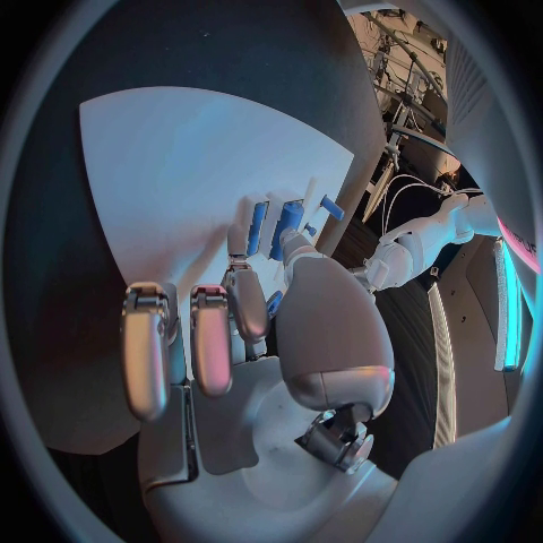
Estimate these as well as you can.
Along the viewing axis, pixel (263, 244) lies beyond pixel (190, 122) by 11 centimeters.
Pixel (203, 179) and pixel (238, 194) are 4 centimeters apart.
Straight-line distance, pixel (207, 178) to pixel (190, 122): 3 centimeters.
Pixel (238, 194) appears at a camera distance of 12 centimeters.
The vector from pixel (359, 172) to pixel (215, 108) has a length of 44 centimeters.
The camera sees pixel (207, 178) at a depth of 9 centimeters.
